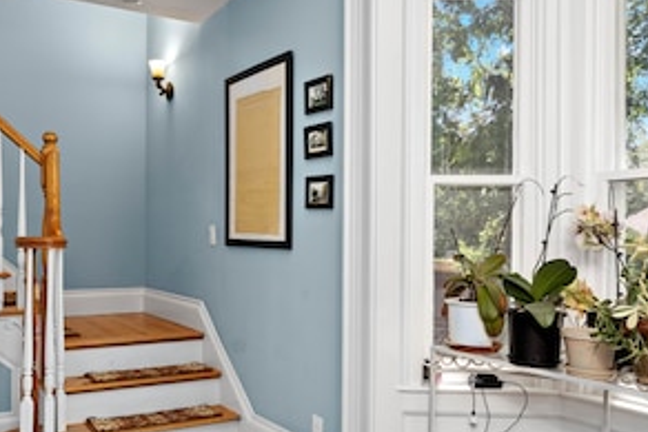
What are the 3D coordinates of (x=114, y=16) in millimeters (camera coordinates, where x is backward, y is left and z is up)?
(-4703, 1578, 1487)

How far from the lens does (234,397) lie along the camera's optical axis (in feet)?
11.2

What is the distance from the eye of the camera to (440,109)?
9.08 ft

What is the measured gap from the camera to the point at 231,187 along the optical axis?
357 centimetres

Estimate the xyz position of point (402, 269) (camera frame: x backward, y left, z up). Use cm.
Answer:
(-264, -30, -22)

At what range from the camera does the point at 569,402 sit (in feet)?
8.51

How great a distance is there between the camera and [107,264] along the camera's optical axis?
15.3 feet

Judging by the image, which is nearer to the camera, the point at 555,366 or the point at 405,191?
the point at 555,366

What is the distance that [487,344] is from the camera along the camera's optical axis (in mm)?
2296

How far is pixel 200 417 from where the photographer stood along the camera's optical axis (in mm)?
3277

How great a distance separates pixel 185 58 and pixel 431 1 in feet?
6.55

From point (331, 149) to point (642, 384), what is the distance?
1443 millimetres

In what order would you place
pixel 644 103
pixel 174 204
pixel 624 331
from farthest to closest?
pixel 174 204 > pixel 644 103 > pixel 624 331

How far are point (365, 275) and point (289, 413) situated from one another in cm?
86

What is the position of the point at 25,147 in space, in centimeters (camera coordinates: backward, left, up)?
(-324, 157, 36)

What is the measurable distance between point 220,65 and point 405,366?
2.07 m

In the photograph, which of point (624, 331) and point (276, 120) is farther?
point (276, 120)

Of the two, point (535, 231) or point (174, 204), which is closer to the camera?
point (535, 231)

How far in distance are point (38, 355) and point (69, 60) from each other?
244 cm

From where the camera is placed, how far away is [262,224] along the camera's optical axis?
328cm

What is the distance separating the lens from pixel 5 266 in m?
3.64

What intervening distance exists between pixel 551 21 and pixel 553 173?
0.60 meters

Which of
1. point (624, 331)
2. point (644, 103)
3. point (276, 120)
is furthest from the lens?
point (276, 120)
